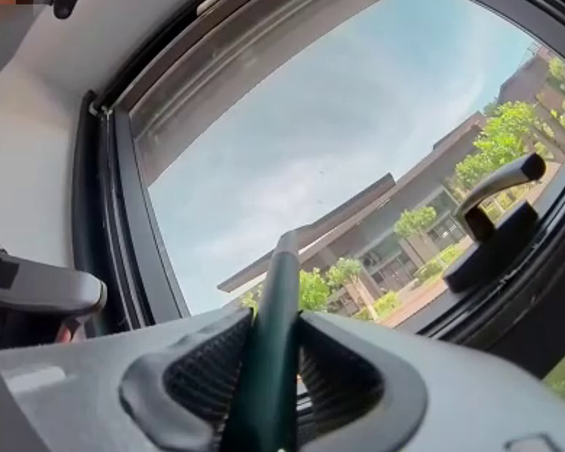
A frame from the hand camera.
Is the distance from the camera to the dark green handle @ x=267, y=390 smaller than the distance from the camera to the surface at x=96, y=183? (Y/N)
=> Y
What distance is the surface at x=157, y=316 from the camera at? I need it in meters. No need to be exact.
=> 0.28 m
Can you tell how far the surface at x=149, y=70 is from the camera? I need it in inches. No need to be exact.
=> 16 in
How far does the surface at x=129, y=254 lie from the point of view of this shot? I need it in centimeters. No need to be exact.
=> 30 cm
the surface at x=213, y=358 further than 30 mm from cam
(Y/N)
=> Y
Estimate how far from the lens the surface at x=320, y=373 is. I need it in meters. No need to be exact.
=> 0.07 m
